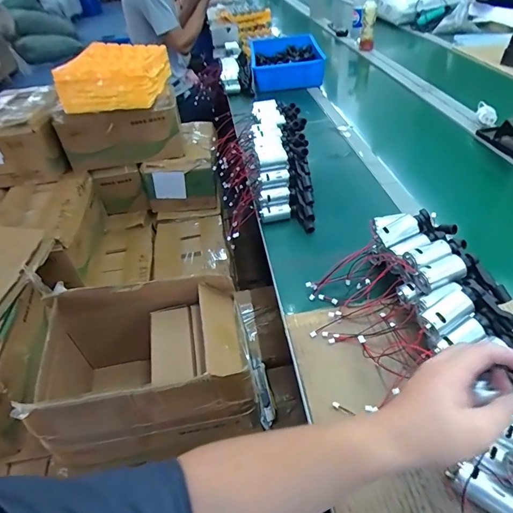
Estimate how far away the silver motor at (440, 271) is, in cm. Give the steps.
Edges: (415, 284), (464, 262)
Real size ≈ 7.5 cm
Size in the image = √((464 − 415)² + (284 − 262)²) = 54 px
Focal length ≈ 370 px
Distance = focal length × real size / size in the image = 370 × 7.5 / 54 = 51.4 cm
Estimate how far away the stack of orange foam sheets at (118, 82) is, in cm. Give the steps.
Edges: (53, 79), (171, 70)
Real size ≈ 33.9 cm
Size in the image = √((171 − 53)² + (79 − 70)²) = 118 px
Distance = focal length × real size / size in the image = 370 × 33.9 / 118 = 106.3 cm
